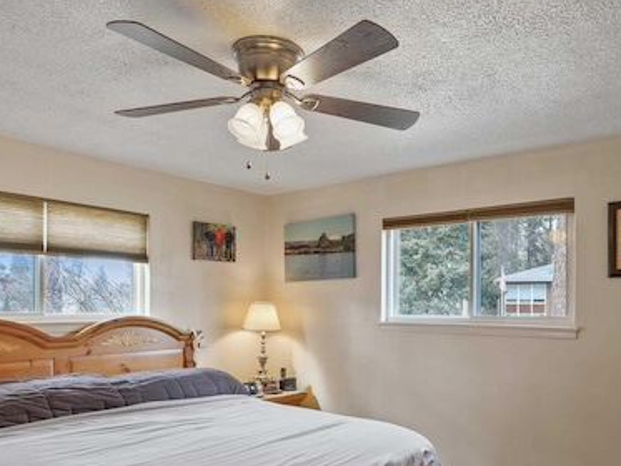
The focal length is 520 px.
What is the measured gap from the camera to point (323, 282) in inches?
171

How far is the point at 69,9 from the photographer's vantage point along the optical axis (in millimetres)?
1819

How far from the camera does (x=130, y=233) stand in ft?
12.8

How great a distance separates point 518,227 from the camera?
331cm

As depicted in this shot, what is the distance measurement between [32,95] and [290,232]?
2364mm

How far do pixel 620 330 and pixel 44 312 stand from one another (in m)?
3.48

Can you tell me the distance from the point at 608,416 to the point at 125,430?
258 cm

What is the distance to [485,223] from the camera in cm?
347

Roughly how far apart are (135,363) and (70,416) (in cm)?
87

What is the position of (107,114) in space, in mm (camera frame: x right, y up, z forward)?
(-1015, 599, 2845)

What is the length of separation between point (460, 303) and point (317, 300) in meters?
1.27

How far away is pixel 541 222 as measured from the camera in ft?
10.5

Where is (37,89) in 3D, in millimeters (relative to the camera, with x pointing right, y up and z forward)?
(-1201, 637, 2543)

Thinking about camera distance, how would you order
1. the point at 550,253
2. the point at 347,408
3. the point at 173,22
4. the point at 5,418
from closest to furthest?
1. the point at 173,22
2. the point at 5,418
3. the point at 550,253
4. the point at 347,408

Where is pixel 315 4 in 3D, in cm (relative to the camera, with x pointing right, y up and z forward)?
(2, 71, 168)

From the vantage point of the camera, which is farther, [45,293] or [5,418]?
[45,293]

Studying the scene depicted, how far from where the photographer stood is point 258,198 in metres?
4.79

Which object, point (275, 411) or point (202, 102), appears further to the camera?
point (275, 411)

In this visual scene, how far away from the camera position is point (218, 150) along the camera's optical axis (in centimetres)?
344

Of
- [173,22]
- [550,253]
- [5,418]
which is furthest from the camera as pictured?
[550,253]

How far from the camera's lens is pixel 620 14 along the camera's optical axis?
162 centimetres

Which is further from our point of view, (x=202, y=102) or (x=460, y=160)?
(x=460, y=160)

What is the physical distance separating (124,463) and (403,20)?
1973 mm
